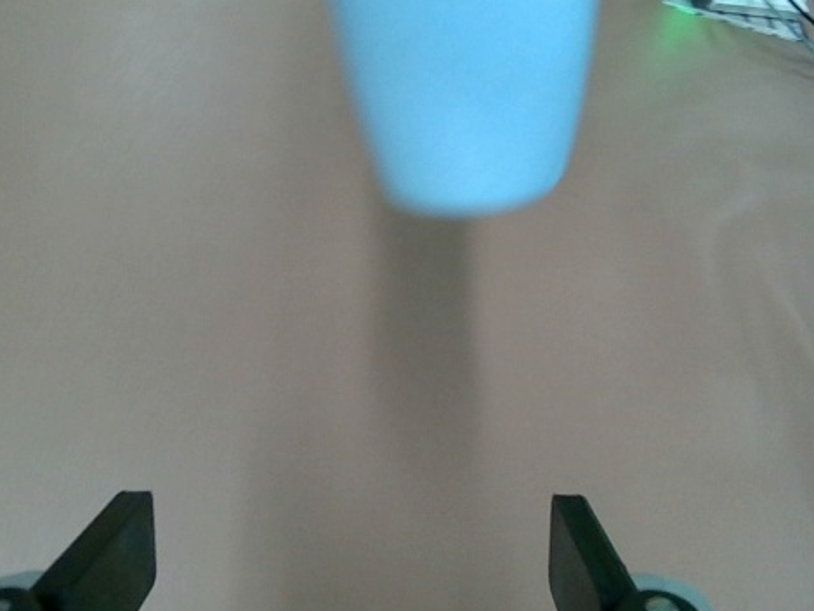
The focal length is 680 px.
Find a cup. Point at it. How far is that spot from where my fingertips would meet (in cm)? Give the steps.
Where the fingertips would meet: at (355, 506), depth ≈ 16.4 cm
Cup: at (464, 4), depth ≈ 21.0 cm
Forward = object depth - fingertip depth = 21.0 - 16.4 = 4.6 cm
Right of the fingertips ≈ 3.1 cm
Down from the fingertips ≈ -14.0 cm
Straight-line distance = √(forward² + right² + down²) = √(4.6² + 3.1² + (-14.0)²) = 15.1 cm
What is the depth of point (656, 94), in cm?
73.4
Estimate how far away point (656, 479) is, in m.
0.514
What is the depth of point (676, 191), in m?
0.669
